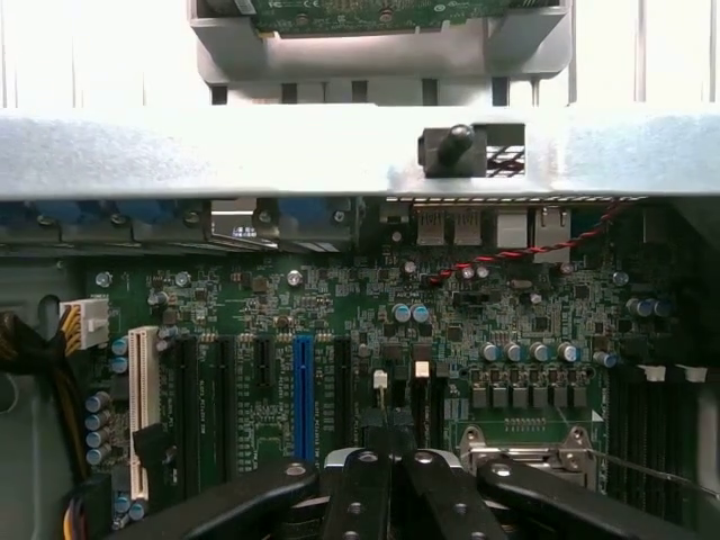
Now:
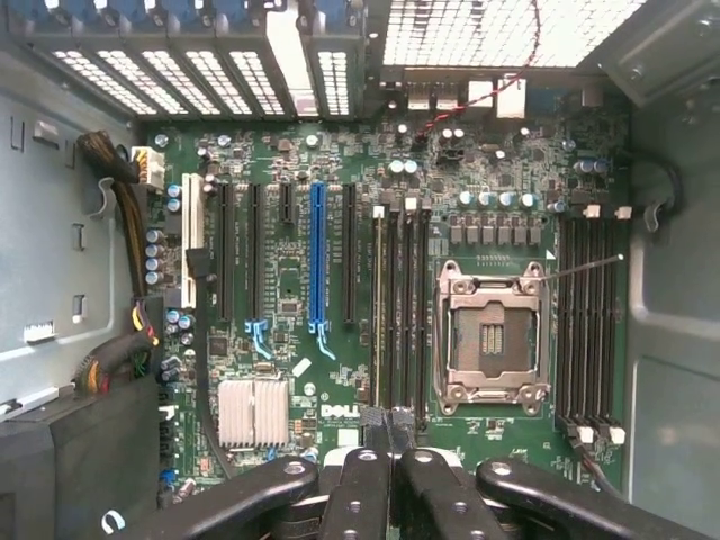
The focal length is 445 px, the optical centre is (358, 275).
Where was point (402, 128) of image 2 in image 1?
[409, 267]
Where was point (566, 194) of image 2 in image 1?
[617, 339]
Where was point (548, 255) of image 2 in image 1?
[594, 417]
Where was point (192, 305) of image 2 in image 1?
[145, 496]
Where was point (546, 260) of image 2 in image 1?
[591, 423]
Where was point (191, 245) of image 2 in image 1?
[141, 422]
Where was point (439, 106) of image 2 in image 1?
[457, 240]
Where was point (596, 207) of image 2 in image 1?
[661, 369]
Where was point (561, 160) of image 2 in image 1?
[611, 297]
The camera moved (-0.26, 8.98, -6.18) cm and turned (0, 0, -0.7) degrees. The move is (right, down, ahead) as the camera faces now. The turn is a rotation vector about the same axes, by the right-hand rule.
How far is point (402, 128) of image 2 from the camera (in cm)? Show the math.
Match in image 1: (409, 267)
Lens distortion: small
Without the rotation = (409, 267) rotated by (0, 0, 0.7) degrees = (409, 268)
Disparity in y = 268 - 128 = 140 px
Pixels from centre = 268 - 275 = -7 px
Depth = (focal length × move down - pixels from centre × move ahead) / disparity = (445 × 8.98 - (-7) × (-6.18)) / 140 = (3996.1 - 43.26) / 140 = 3952.84 / 140 = 28.2 cm
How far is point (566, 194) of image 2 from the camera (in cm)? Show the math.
Match in image 1: (617, 339)
Lens distortion: small
Without the rotation = (617, 339) rotated by (0, 0, 0.7) degrees = (616, 342)
Disparity in y = 342 - 194 = 148 px
Pixels from centre = 342 - 275 = 67 px
Depth = (focal length × move down - pixels from centre × move ahead) / disparity = (445 × 8.98 - 67 × (-6.18)) / 148 = (3996.1 - (-414.06)) / 148 = 4410.16 / 148 = 29.8 cm
